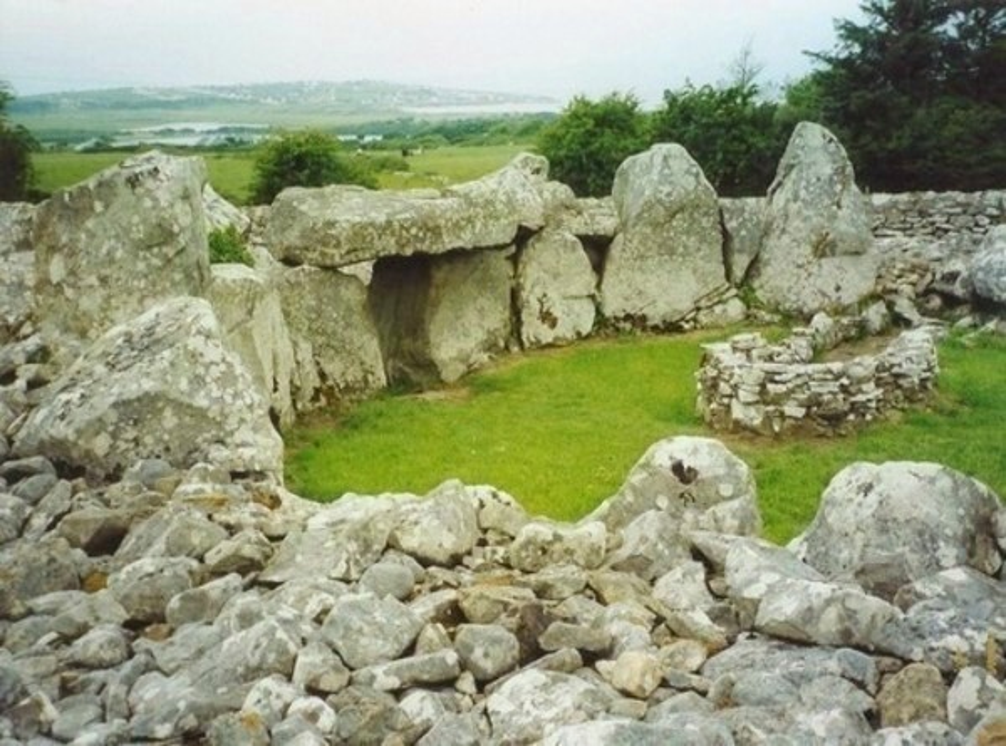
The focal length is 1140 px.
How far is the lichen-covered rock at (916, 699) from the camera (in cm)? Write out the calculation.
Endpoints: (876, 695), (946, 695)
Real size: about 23.4 cm
Apparent size = 946 - 876 = 70 px
Depth = focal length * real size / apparent size = 1140 * 23.4 / 70 = 381.1 cm
